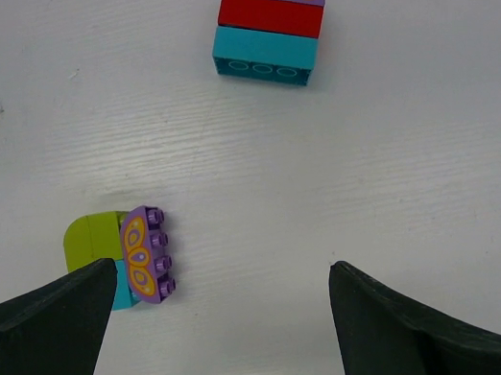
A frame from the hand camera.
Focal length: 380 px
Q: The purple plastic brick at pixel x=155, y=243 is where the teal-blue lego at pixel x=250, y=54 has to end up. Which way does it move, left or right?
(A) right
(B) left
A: B
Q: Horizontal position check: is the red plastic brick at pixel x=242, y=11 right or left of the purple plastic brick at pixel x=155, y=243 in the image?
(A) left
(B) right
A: B
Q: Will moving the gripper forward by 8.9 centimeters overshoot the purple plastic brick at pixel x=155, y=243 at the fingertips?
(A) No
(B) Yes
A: B
